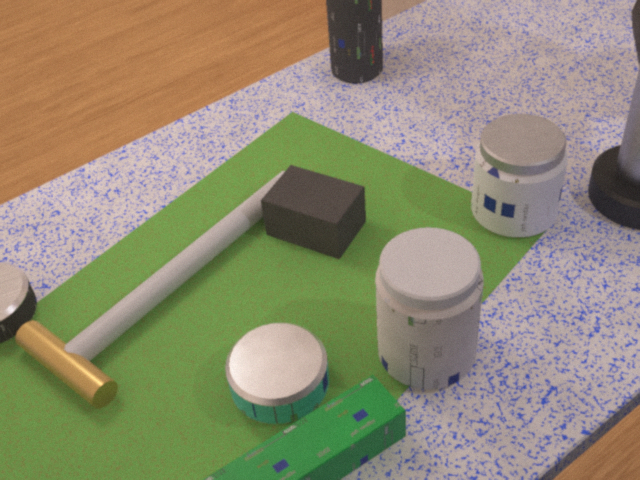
Which is closer: the surface at (249, 79), the jar seen at (428, 307)? The jar seen at (428, 307).
Which is closer: the surface at (15, 25), the hammer seen at (132, 309)? The hammer seen at (132, 309).
Which is closer: the can seen at (277, 373), the box seen at (314, 211)? The can.
Which is closer: the surface at (107, 162), the surface at (317, 471)? The surface at (317, 471).
